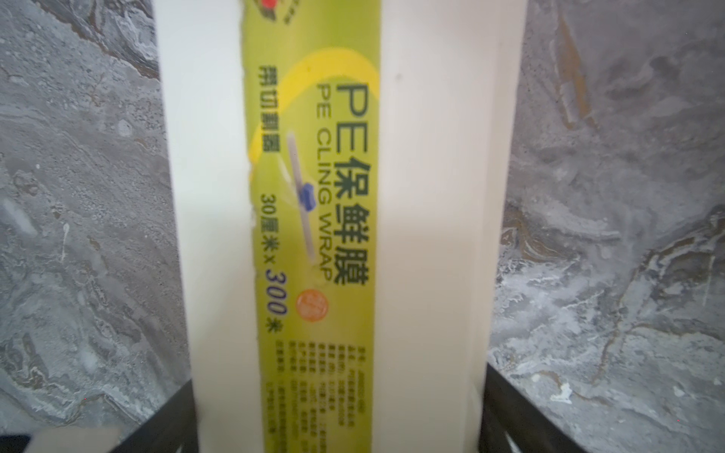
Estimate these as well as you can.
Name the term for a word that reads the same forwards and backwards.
Such a word is called a palindrome.
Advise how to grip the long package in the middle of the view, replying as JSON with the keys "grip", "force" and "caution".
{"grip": "hold it across its two long sides, near the middle", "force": "gentle to moderate", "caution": "avoid crushing the sides, and watch for a cutting edge"}
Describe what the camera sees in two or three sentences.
A long white package with a yellow-green band marked "PE CLING WRAP" fills the middle of the view, slightly blurred. Behind it is a grey, marbled surface with white and brown veins. Dark parts, probably of the gripper, show at the bottom edge.
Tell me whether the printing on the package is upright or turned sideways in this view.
The printing is turned sideways, with its lines running down the view.
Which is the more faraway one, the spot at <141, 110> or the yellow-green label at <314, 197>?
the spot at <141, 110>
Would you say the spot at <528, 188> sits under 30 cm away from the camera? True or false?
true
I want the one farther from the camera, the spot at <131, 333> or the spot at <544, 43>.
the spot at <131, 333>
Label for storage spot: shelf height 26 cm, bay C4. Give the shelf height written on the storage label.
The shelf height on the label is 26 cm.
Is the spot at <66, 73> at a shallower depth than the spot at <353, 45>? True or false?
false
